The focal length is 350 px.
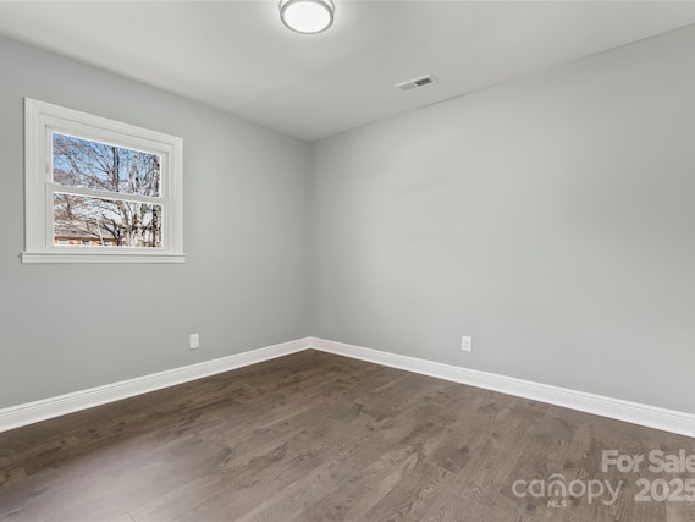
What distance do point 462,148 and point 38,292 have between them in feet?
11.4

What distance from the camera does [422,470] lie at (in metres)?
1.85

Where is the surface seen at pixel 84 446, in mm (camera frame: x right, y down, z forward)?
(-1550, 1095, 2004)

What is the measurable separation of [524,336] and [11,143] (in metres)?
3.93

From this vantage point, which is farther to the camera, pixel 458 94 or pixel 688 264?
pixel 458 94

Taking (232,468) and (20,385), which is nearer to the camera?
(232,468)

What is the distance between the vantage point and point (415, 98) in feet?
10.5

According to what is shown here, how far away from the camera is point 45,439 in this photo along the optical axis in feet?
6.81

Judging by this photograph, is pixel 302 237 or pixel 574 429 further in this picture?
pixel 302 237

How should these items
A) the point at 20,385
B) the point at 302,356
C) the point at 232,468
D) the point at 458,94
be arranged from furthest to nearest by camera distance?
the point at 302,356 → the point at 458,94 → the point at 20,385 → the point at 232,468

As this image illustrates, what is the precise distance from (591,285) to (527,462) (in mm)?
1376

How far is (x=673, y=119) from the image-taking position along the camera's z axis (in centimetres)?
230

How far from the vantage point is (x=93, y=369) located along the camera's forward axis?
2563 mm

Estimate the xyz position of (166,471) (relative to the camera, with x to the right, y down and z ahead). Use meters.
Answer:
(-0.95, 1.10, 1.79)

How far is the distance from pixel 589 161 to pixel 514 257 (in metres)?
0.85

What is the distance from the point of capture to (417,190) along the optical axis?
136 inches

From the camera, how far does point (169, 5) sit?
6.39 ft

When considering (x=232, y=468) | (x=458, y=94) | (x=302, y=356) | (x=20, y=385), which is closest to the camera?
(x=232, y=468)

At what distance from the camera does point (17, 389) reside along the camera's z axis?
2231mm

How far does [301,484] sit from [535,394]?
6.60 ft

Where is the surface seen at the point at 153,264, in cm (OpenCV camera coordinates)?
(-166, 3, 291)

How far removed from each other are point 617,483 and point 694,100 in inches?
91.1

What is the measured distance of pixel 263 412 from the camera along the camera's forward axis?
250cm
